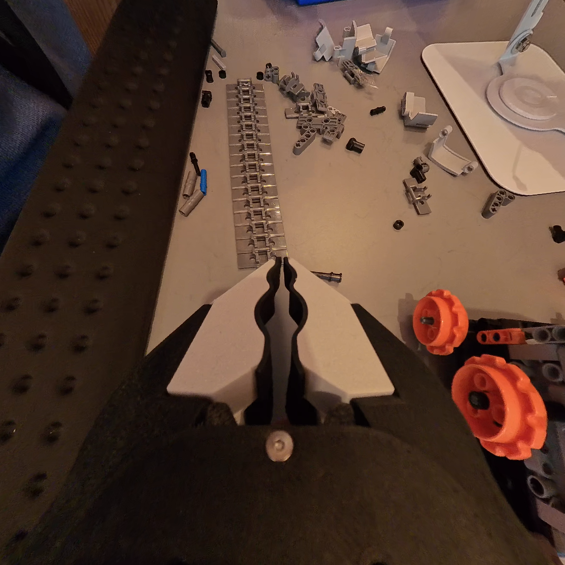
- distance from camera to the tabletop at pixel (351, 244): 192 millimetres
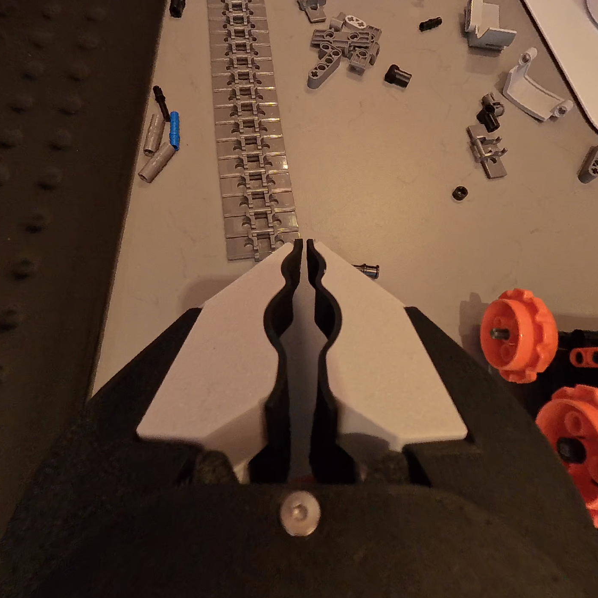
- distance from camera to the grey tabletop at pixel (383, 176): 196 millimetres
